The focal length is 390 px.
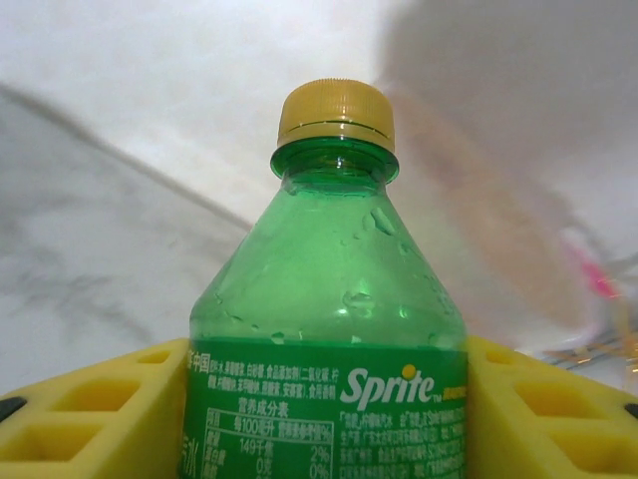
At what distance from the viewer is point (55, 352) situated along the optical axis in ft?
1.082

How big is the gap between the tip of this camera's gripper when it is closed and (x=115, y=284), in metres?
0.369

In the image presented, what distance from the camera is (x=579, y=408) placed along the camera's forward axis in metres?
0.066

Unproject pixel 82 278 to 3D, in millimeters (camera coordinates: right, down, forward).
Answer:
(-232, 40, 381)

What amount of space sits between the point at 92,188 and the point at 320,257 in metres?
0.459

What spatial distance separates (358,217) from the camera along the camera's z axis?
0.277 feet

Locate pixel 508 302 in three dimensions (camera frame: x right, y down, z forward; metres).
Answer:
(0.202, 0.068, 0.409)

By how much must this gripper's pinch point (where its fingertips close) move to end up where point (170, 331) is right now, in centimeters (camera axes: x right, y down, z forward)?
(-15.5, 6.9, 31.3)

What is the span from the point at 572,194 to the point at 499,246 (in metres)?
0.175

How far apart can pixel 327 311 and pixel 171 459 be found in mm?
44

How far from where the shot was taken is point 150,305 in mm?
410

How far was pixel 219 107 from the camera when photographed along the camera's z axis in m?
0.458

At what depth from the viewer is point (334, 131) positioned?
0.295ft

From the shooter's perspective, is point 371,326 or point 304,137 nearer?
point 371,326

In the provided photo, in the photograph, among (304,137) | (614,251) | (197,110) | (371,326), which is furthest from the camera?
(614,251)

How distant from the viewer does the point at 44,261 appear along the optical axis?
0.367 m

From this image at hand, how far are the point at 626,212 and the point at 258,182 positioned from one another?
1.700 ft

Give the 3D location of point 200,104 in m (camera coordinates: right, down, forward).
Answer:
(-0.137, -0.157, 0.456)

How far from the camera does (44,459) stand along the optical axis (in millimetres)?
62

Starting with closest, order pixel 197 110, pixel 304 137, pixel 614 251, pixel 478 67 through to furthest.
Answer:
1. pixel 304 137
2. pixel 478 67
3. pixel 197 110
4. pixel 614 251

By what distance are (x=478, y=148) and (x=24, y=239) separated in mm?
504

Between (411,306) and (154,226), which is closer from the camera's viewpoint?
(411,306)

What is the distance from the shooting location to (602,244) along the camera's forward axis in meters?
0.593

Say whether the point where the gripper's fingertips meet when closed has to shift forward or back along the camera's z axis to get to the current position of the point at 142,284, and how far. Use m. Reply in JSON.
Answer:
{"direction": "forward", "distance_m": 0.323}

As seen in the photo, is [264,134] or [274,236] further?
[264,134]

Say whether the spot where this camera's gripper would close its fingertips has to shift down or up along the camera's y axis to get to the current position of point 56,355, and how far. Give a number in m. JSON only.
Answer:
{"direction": "down", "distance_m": 0.071}

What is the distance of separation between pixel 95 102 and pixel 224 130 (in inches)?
6.07
